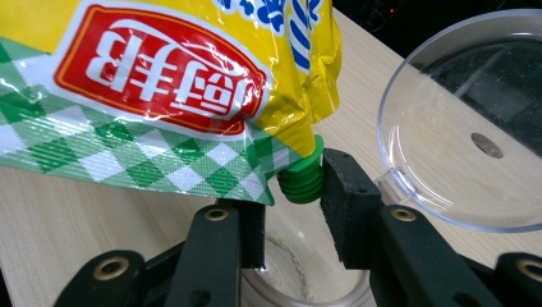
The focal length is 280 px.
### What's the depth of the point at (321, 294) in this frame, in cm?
19.6 centimeters.

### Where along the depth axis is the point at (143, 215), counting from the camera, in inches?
Somewhere near 7.6 inches.

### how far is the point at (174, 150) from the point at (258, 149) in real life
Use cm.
About 2.1 centimeters, straight-line.

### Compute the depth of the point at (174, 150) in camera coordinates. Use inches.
2.4 inches.

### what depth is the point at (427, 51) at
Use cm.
11.7 centimeters or so.

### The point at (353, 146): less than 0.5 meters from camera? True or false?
True

